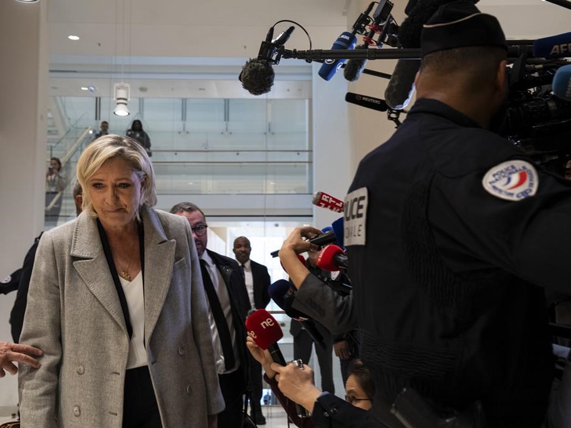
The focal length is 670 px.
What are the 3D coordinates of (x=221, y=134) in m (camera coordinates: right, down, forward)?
(-1.32, -1.64, 13.82)

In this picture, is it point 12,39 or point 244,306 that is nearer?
point 244,306

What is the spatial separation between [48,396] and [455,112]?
153 cm

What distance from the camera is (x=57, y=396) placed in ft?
6.91

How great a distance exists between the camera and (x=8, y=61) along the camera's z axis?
775cm

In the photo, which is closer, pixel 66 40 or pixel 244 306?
pixel 244 306

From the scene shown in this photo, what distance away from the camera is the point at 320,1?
8.49 metres

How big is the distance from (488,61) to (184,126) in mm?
13106

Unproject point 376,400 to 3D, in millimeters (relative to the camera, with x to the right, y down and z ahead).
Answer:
(168, 344, 1240)

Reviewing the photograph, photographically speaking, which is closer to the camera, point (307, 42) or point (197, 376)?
point (197, 376)

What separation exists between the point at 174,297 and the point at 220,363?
1.21 m

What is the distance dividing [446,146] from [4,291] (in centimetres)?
558

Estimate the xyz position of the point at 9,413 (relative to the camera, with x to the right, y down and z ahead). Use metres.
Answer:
(-3.00, 2.17, 7.27)

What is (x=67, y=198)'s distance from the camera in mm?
10060

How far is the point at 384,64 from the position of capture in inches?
192

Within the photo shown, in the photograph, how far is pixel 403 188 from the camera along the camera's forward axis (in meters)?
1.14

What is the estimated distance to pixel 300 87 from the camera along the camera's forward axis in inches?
533

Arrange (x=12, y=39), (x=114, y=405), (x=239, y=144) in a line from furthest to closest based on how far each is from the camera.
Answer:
(x=239, y=144)
(x=12, y=39)
(x=114, y=405)

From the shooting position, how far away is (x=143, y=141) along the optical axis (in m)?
12.5

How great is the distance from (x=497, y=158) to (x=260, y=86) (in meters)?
1.63

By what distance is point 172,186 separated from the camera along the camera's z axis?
1317cm

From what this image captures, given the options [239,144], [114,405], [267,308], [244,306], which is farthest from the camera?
[239,144]

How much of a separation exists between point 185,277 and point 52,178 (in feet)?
26.7
